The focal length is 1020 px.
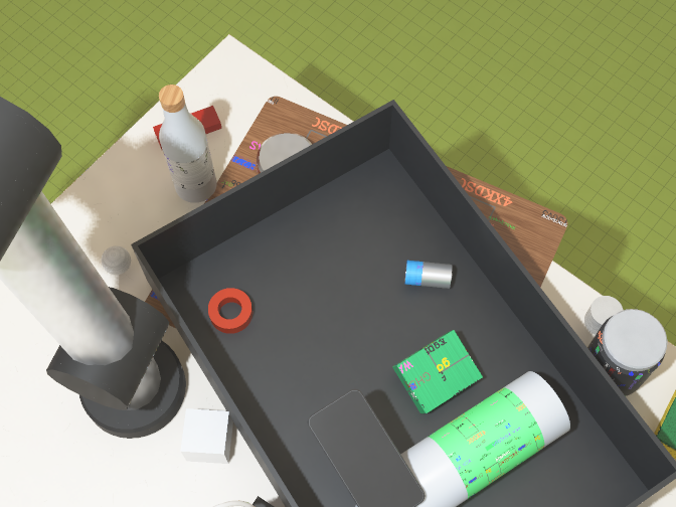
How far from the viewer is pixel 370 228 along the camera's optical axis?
142.9 cm

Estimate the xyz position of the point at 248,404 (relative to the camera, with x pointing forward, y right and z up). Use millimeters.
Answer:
(1326, -115, -196)

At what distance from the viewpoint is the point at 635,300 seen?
2.22 metres

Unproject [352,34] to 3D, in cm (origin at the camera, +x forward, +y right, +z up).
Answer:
(251.7, 3.6, 53.9)

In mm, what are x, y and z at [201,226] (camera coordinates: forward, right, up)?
(1348, -180, 35)

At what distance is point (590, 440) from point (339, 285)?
0.39 m

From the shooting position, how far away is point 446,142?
2.39 m

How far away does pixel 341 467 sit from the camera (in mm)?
1185

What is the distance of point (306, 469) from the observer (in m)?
1.29

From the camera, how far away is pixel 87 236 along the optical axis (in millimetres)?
1430

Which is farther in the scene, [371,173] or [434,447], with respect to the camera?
[371,173]

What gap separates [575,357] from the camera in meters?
1.26

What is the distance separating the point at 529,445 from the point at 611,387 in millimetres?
119

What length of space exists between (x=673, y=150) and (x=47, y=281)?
70.79 inches

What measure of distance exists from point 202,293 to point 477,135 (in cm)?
117.7

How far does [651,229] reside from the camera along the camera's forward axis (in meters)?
2.29

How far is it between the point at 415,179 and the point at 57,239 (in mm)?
644

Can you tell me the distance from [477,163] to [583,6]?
1.756ft

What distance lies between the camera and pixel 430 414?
1319 mm
